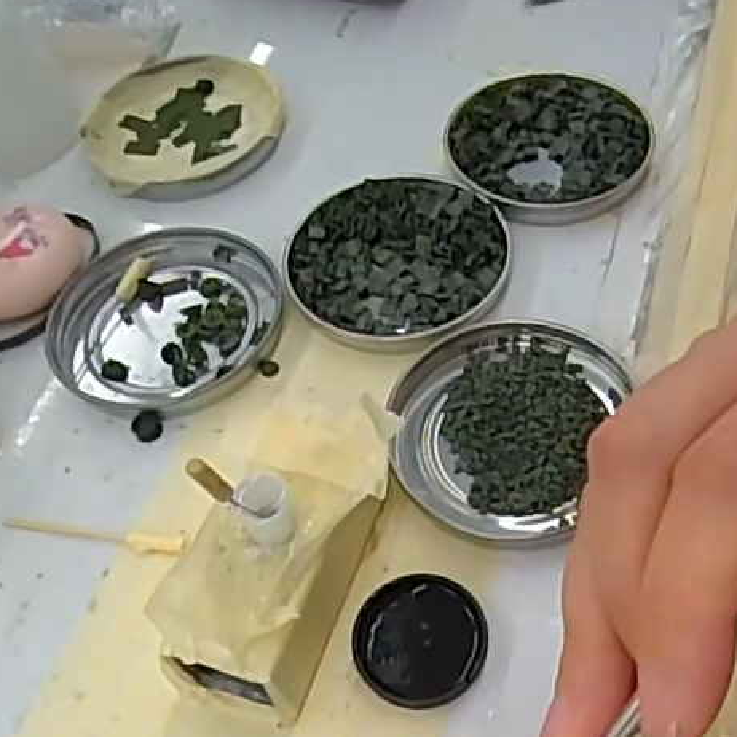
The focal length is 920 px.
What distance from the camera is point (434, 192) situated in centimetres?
34.6

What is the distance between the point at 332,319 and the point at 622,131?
0.449 feet

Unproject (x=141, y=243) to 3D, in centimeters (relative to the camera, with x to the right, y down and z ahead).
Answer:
(-8.3, -4.6, 35.5)

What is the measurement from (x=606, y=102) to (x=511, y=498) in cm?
18.1

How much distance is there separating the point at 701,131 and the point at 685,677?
10.74 inches

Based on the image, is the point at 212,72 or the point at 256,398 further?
the point at 212,72

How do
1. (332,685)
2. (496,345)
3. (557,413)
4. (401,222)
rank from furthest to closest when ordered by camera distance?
(401,222) > (496,345) > (557,413) > (332,685)

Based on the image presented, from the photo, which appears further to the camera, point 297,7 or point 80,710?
point 297,7

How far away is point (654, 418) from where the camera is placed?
154 millimetres

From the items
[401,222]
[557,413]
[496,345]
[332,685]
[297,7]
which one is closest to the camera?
[332,685]

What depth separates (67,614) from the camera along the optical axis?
0.899 feet

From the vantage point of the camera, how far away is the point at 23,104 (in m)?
0.389

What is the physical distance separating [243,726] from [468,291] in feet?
0.526

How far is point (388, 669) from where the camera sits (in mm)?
247

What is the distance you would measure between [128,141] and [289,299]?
12.4 cm

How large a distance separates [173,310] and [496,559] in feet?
0.496

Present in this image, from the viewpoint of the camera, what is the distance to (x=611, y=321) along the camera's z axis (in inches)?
12.29

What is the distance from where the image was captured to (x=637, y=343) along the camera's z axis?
0.302 m

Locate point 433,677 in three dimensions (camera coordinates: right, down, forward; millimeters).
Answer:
(17, 83, 242)

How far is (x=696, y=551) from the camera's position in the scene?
137 millimetres

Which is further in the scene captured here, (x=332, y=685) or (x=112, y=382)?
(x=112, y=382)

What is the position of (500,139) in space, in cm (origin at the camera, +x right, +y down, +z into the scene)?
(5.2, -9.0, 36.7)

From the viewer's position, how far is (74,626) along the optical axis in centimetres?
27.2
